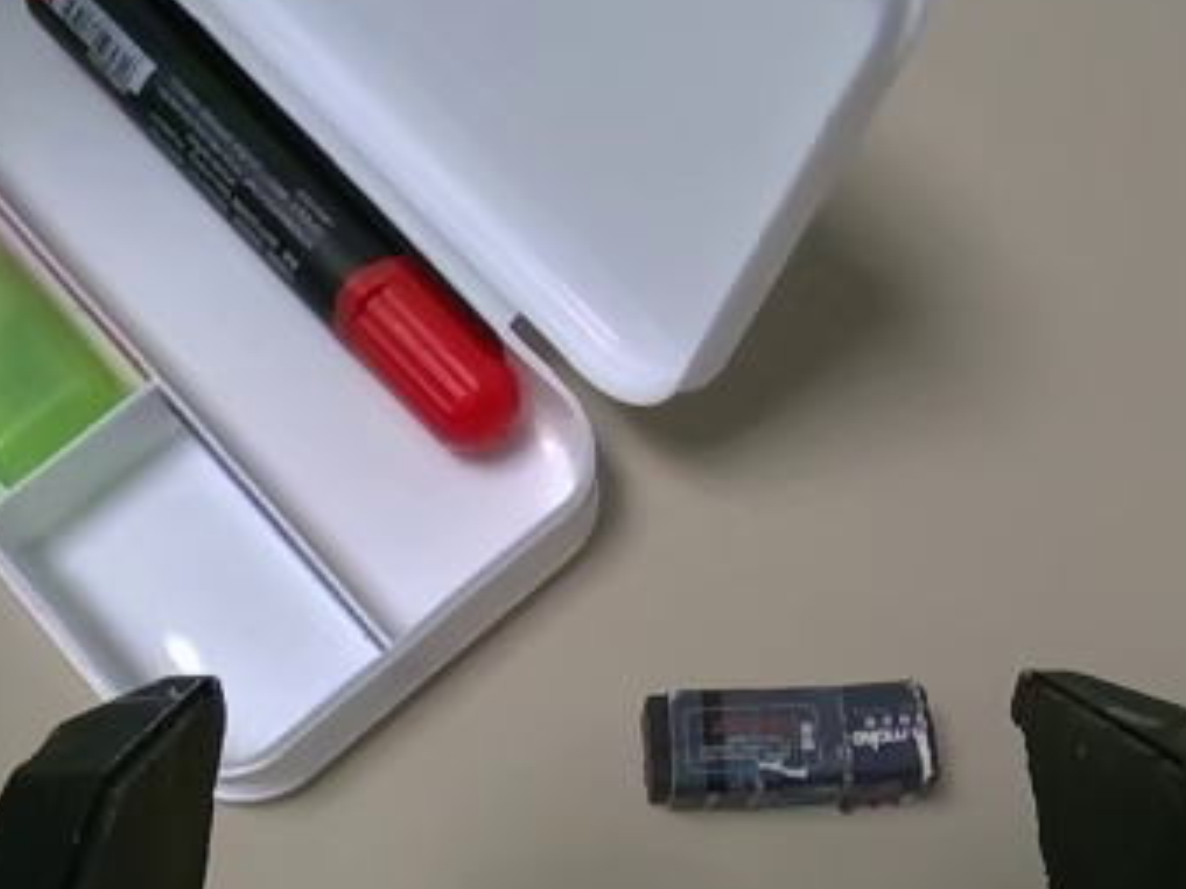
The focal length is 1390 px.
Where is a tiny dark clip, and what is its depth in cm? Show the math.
Position in the image: (799, 747)
Endpoints: (646, 754), (936, 744)
Size in pixels = √((936 - 646)² + (754 - 744)²) = 290 px
Actual size ≈ 4.2 cm
Distance from the camera = focal length × actual size / size in pixels = 1390 × 4.2 / 290 = 20.1 cm
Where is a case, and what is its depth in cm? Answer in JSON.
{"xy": [624, 103], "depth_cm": 19.6}
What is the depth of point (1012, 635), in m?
0.220
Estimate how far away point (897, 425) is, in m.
0.233
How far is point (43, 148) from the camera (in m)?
0.244
